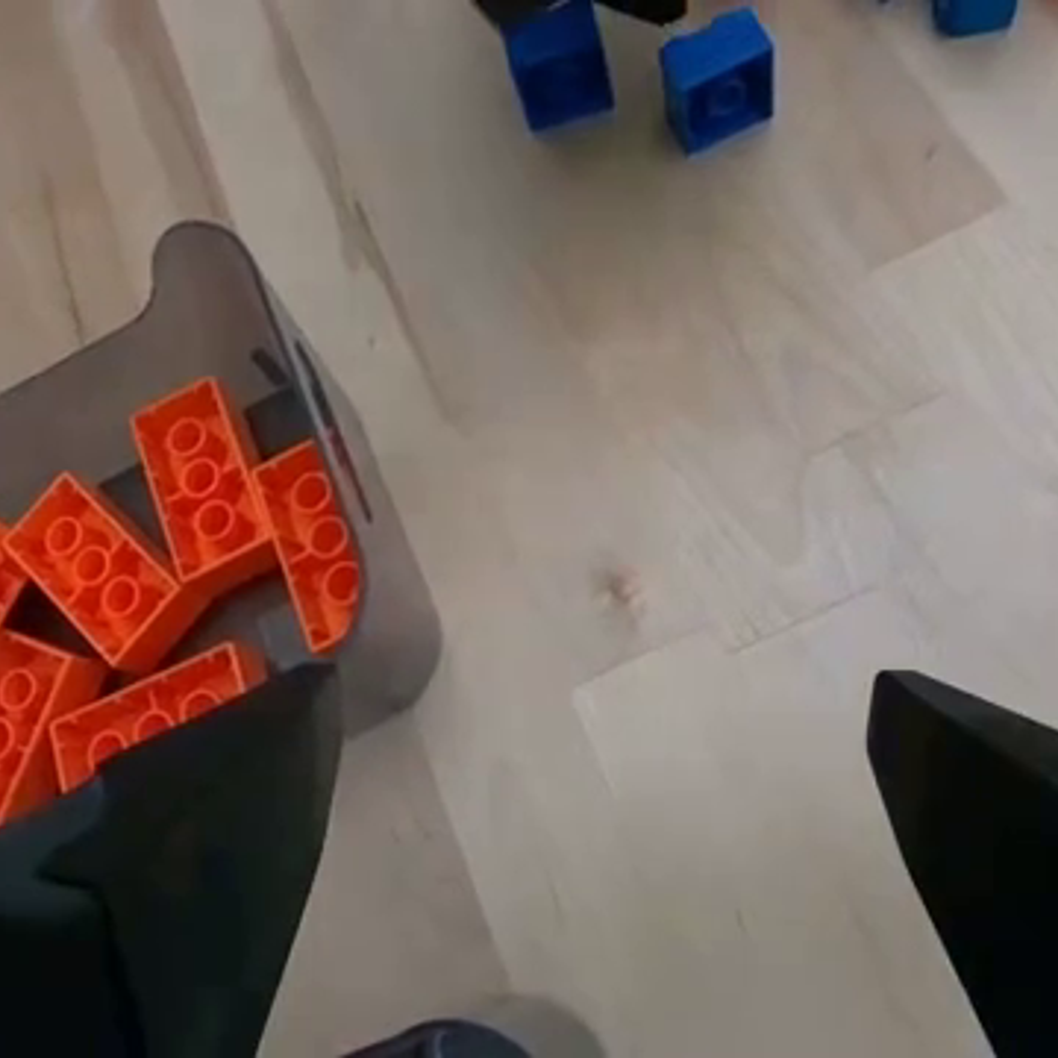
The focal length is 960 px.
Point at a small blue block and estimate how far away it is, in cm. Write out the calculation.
Pixel: (715, 60)
Edge pixels: (669, 103), (770, 55)
Size in pixels = √((770 − 669)² + (103 − 55)²) = 112 px
Real size ≈ 3.4 cm
Depth = focal length × real size / size in pixels = 960 × 3.4 / 112 = 29.1 cm
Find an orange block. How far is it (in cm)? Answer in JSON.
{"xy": [36, 680], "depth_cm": 29.2}
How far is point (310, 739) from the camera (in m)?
0.091
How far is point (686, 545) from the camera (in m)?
0.288
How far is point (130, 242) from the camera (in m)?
0.376
